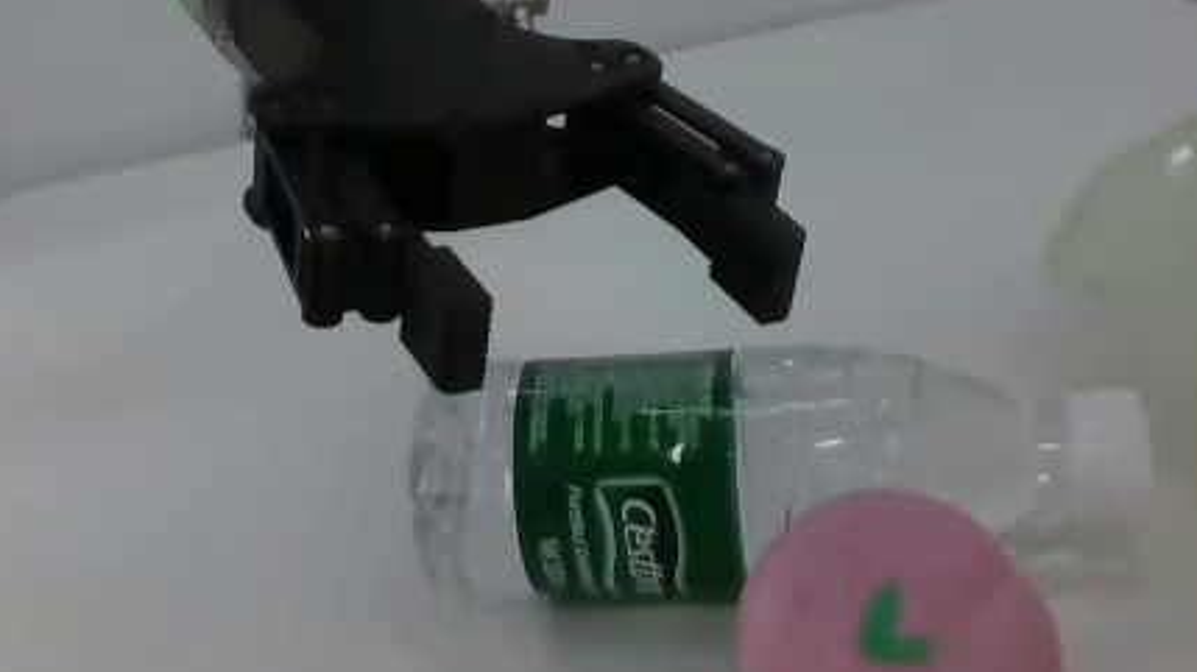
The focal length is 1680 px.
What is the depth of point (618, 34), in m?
0.89
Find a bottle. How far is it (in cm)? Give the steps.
Position in the image: (595, 480)
Edges: (414, 493), (1147, 451)
Apparent size = sqrt((1147 - 414)^2 + (493 - 451)^2) = 734 px
Real size ≈ 17.4 cm
Depth = focal length * real size / apparent size = 1680 * 17.4 / 734 = 39.8 cm
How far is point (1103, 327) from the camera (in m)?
0.53
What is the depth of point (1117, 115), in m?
0.70
